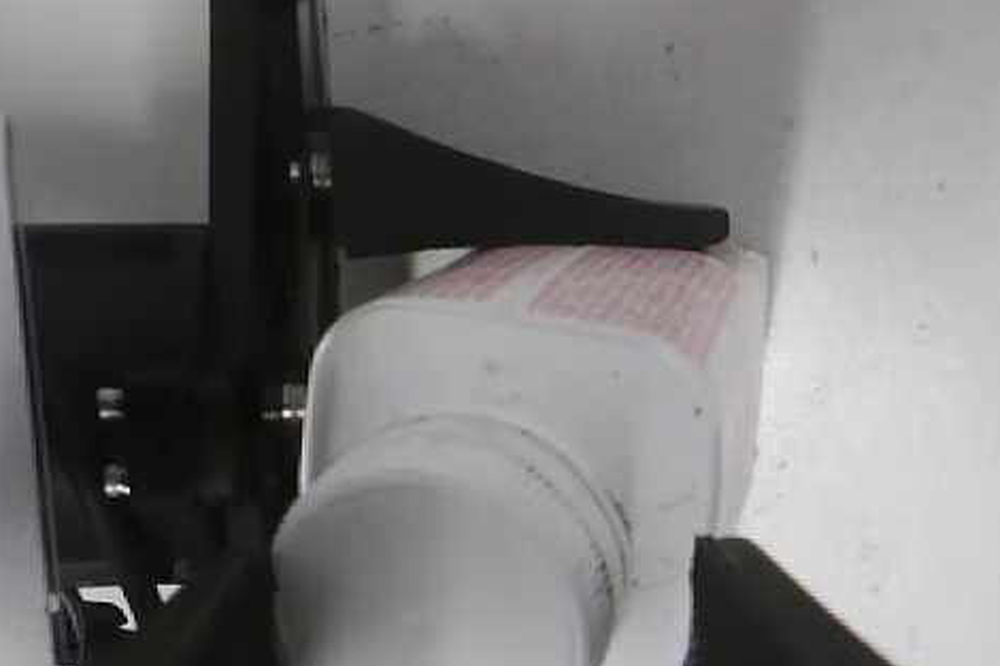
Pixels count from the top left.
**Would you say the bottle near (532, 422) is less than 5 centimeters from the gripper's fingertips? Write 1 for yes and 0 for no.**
1

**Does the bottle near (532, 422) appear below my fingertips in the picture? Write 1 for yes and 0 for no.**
0

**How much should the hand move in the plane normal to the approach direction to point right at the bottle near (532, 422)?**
right: 0.6 centimeters and up: 2.1 centimeters

